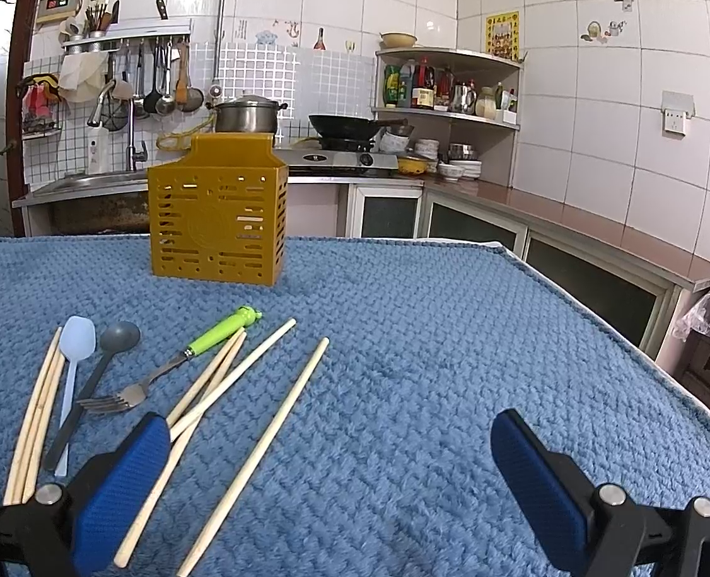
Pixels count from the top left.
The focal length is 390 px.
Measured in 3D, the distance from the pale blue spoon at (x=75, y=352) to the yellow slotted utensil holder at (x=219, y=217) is 20.9cm.
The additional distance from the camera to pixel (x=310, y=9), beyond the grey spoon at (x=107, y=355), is 130.0cm.
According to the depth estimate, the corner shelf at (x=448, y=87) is 179.0cm from the camera.
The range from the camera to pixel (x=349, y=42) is 171.2cm.
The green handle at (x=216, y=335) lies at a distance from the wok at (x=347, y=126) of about 136.7cm.
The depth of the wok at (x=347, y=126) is 147.9cm.
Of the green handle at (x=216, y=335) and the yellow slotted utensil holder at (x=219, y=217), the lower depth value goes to the green handle.
